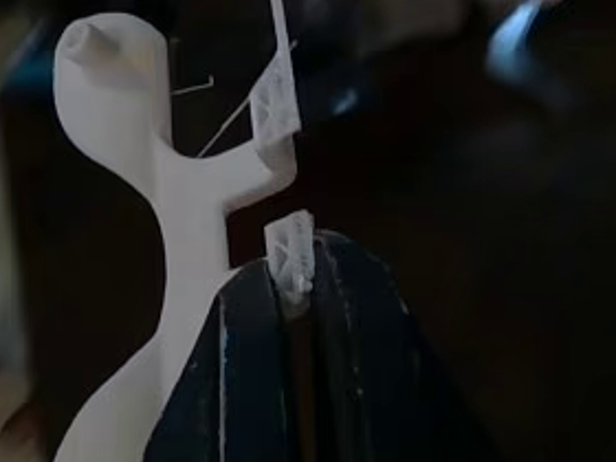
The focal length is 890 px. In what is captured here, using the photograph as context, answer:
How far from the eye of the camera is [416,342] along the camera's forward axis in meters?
0.084

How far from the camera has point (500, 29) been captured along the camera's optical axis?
318mm

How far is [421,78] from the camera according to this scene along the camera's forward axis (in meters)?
0.318

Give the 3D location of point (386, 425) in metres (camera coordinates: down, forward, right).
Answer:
(0.015, 0.073, 0.006)

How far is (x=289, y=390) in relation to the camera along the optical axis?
0.080 metres

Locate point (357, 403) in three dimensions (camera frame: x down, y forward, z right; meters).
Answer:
(0.014, 0.076, 0.004)

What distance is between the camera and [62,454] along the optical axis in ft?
0.378

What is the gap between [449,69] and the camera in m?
0.314

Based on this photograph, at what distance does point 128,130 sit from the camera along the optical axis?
0.148 m

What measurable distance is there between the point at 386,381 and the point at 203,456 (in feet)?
0.055

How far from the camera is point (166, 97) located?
153mm

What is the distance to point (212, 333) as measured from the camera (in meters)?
0.088

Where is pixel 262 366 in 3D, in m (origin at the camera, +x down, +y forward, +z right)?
(0.012, 0.081, -0.004)

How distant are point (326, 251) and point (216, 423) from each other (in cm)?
2.9
